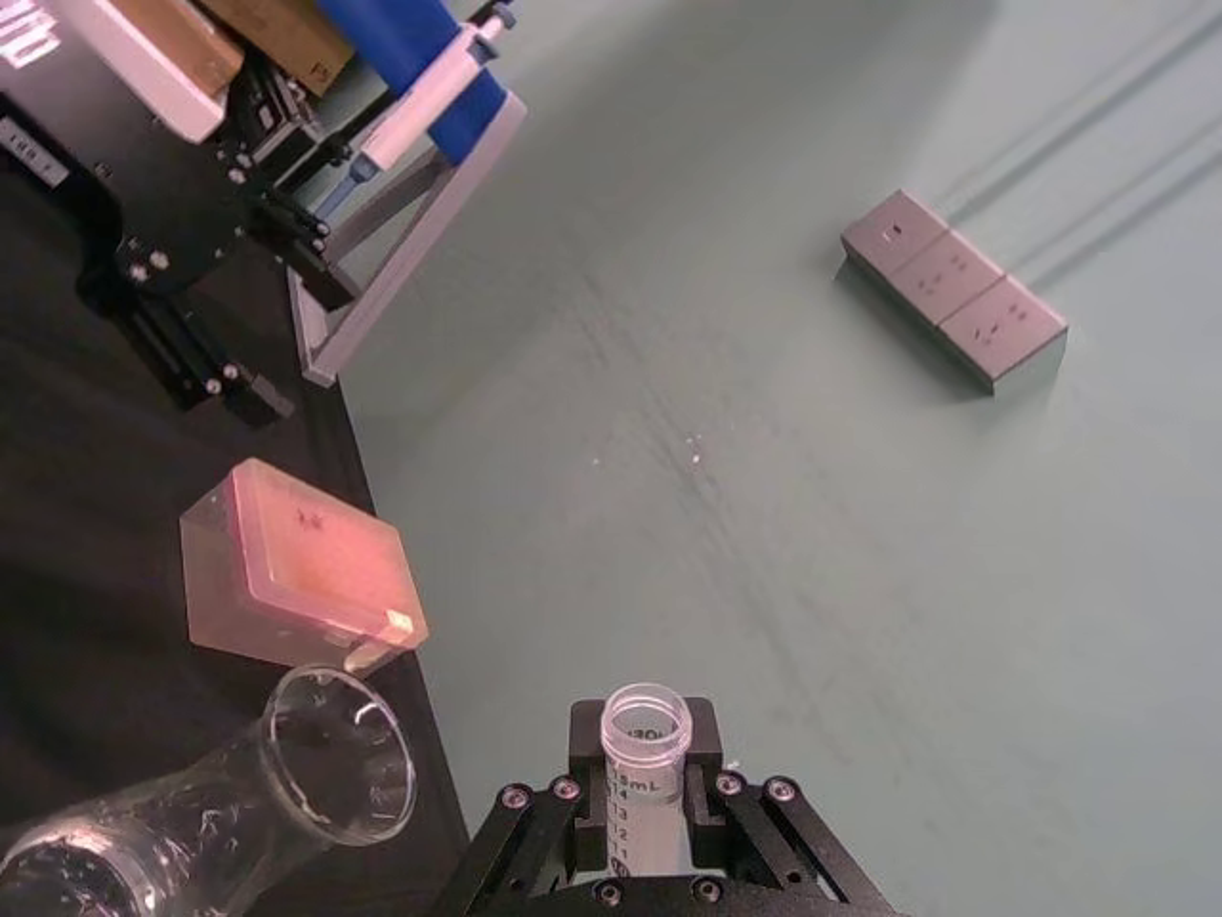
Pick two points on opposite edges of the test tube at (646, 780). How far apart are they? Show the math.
Actual span: about 1.4 cm
Opposite edges: (608, 780), (682, 780)
Span in the image = 682 - 608 = 74 px
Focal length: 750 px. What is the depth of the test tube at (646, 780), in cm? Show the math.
Distance from the camera = focal length * actual span / span in the image = 750 * 1.4 / 74 = 14.2 cm
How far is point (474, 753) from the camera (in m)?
0.867
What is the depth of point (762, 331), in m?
0.908
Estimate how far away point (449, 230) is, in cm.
126.2
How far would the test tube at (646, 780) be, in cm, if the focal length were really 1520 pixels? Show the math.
Distance from the camera = focal length * actual span / span in the image = 1520 * 1.4 / 74 = 28.8 cm
